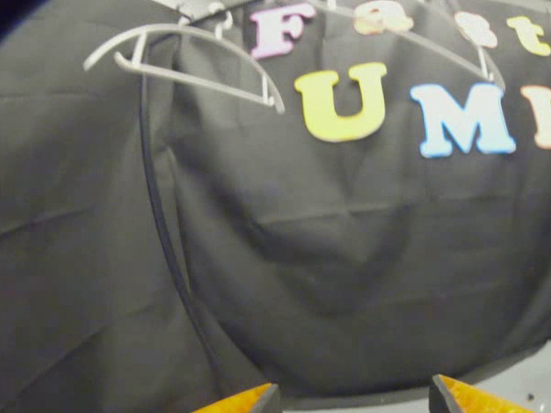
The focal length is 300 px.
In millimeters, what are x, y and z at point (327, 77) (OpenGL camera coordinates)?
(147, 503, -899)

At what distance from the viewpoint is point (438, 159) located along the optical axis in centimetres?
78.5

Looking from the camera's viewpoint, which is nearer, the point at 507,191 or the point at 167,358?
the point at 507,191

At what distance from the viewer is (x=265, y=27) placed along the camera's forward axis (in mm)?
1000

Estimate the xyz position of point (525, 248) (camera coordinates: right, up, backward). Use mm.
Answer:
(799, -135, -680)

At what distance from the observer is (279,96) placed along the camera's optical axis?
95.2 cm

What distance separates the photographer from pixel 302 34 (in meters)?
0.95

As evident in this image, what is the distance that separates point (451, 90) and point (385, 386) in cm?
130.4

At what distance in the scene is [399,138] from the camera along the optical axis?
2.709ft

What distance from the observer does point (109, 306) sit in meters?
0.72

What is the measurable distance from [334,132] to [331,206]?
0.884ft

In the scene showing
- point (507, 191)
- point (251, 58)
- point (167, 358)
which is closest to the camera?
point (507, 191)

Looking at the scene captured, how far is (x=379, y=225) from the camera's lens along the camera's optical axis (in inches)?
33.42

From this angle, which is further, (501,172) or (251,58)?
(251,58)

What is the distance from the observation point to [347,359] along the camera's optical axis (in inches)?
36.64

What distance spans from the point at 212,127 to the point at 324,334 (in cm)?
90.8

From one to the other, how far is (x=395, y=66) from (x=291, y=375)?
139.3cm
